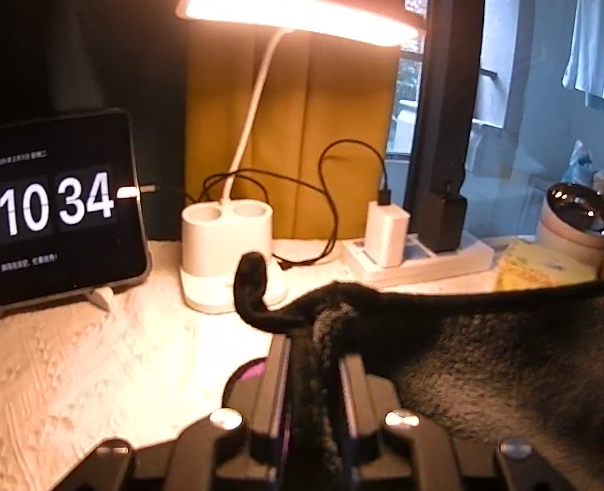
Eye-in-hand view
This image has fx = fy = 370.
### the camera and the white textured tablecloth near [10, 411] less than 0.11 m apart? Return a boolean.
false

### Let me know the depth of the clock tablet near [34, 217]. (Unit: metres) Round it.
Roughly 0.29 m from the viewpoint.

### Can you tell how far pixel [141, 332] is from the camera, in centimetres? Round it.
Approximately 29 cm.

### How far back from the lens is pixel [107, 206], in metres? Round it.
Depth: 0.33 m.

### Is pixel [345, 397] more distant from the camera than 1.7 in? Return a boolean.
true

